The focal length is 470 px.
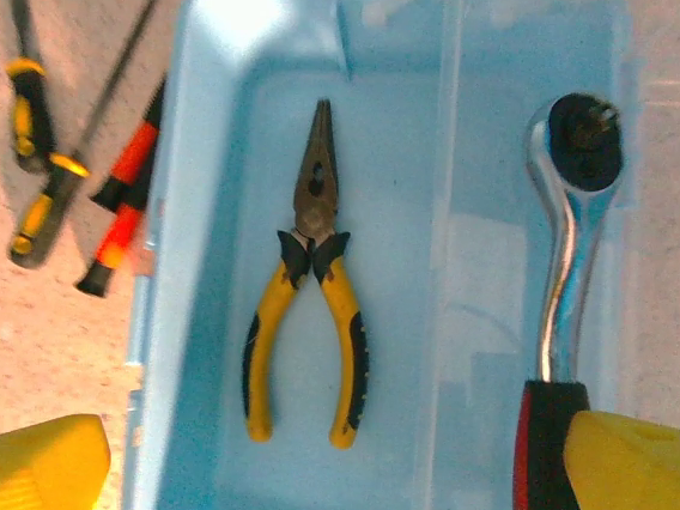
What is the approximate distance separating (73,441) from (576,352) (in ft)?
0.419

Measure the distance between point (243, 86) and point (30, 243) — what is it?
0.134 metres

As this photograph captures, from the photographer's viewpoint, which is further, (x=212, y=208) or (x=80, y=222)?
(x=80, y=222)

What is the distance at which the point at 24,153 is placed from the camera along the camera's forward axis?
9.24 inches

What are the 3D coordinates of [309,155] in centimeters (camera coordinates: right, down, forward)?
(-1.5, -4.8, 22.4)

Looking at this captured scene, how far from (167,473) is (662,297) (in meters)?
0.222

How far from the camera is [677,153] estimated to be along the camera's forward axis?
0.710ft

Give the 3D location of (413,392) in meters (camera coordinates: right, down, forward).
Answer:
(0.034, 0.063, 0.214)

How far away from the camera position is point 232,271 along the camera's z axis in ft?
0.739

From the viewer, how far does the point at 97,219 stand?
0.800ft

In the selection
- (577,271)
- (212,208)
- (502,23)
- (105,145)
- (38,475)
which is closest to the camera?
(38,475)

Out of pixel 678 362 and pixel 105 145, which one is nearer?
pixel 678 362

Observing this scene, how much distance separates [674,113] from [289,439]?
23.4 centimetres

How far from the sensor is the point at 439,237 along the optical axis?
0.220m

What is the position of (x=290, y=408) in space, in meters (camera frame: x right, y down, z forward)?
(-0.023, 0.072, 0.218)

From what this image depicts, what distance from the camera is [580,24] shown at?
158mm

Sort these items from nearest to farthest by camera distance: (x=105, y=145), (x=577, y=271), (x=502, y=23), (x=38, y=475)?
1. (x=38, y=475)
2. (x=577, y=271)
3. (x=502, y=23)
4. (x=105, y=145)

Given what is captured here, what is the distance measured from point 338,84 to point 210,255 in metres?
0.105

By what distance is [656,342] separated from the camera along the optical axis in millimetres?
208

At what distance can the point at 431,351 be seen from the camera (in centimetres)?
21.5

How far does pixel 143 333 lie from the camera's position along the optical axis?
0.526 ft

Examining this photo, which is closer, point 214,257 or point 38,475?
point 38,475

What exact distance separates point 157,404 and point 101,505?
11.0 centimetres
